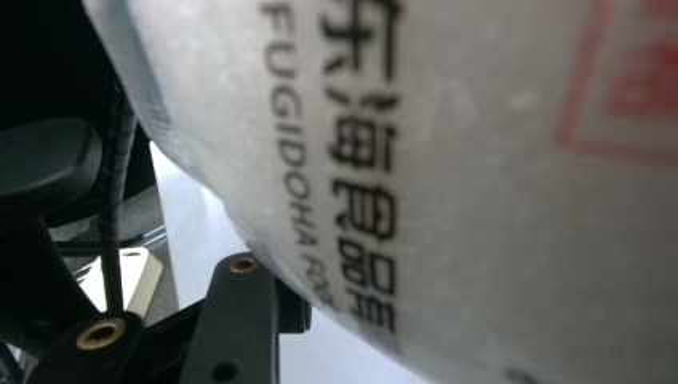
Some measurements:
Of point <69, 189> and point <88, 215>, the one with the larger depth is point <88, 215>.
Seen from the camera, point <165, 167> lies at a depth of 32.9 cm.
The depth of point <87, 266> is 115.2 cm.
The direct distance between point <131, 237> and point <165, 167> works out to 107.9 cm.
